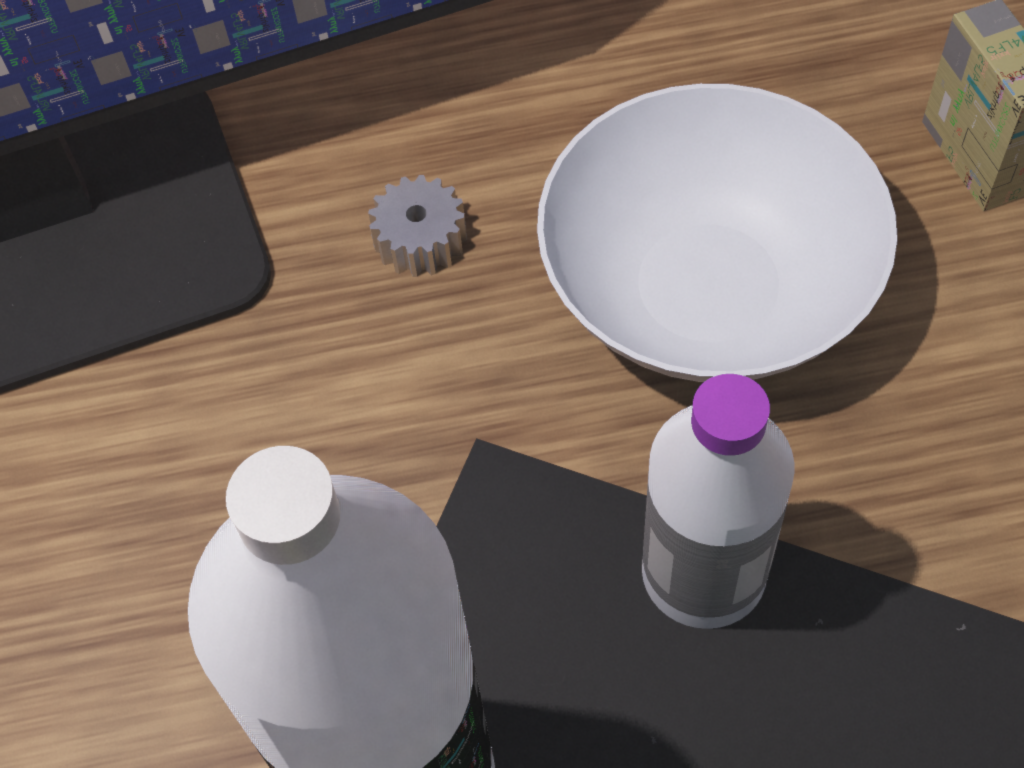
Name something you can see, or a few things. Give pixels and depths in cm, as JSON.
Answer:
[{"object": "bowl", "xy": [716, 231], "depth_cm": 83.7}]

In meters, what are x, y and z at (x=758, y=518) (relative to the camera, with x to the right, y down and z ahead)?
(0.101, 0.055, 0.628)

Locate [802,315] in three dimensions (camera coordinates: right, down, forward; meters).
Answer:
(0.153, -0.036, 0.801)

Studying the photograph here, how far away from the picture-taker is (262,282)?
82.9 centimetres

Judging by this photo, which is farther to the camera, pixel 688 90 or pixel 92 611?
pixel 688 90

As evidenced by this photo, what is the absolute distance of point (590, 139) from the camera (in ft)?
2.654

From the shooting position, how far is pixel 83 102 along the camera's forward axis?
77.0 cm

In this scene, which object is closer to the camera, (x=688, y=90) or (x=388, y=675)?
(x=388, y=675)

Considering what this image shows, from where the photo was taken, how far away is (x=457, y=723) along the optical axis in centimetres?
55.0

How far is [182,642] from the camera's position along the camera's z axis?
29.09 inches

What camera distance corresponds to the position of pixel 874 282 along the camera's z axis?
76.1 centimetres

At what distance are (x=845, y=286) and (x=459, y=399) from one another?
0.209m

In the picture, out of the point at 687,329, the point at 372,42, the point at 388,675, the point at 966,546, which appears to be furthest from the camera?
the point at 372,42

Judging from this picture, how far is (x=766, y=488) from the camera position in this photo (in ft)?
2.044

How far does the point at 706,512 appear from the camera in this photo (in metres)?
0.625

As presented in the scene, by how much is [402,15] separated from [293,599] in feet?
1.438

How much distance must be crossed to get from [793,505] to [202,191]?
371mm

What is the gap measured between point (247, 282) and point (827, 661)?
1.192 feet
